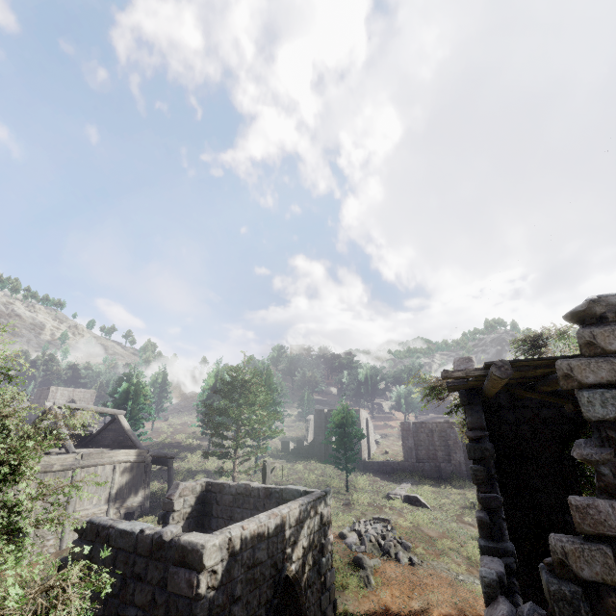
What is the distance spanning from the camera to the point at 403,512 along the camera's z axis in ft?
76.6

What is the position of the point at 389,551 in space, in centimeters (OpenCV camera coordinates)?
(436, 1302, 1650)

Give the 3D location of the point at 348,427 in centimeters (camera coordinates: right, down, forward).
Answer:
(379, 1110, 2853)

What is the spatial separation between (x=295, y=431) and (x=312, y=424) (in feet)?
39.9

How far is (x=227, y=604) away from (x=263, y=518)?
1700 mm

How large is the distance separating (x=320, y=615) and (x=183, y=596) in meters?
5.41

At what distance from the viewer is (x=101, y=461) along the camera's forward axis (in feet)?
63.9

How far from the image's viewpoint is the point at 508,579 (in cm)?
493

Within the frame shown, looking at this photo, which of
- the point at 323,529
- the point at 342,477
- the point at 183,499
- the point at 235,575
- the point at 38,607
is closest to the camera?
the point at 38,607

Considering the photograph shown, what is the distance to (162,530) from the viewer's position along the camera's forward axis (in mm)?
6406

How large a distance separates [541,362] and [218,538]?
6807 millimetres

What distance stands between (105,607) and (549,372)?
10223 millimetres

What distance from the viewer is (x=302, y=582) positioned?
843cm

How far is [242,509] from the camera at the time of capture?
11727 mm

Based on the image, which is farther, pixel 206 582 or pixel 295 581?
pixel 295 581

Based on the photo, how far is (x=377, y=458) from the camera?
40.8m

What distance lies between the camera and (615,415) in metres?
3.73

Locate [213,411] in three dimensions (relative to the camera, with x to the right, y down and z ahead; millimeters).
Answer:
(-7219, 7879, 23453)

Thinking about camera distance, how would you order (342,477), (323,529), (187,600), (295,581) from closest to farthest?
(187,600), (295,581), (323,529), (342,477)

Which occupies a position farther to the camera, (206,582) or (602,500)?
(206,582)

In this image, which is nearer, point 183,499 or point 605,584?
point 605,584

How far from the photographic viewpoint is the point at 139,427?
32281mm

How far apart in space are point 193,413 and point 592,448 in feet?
282
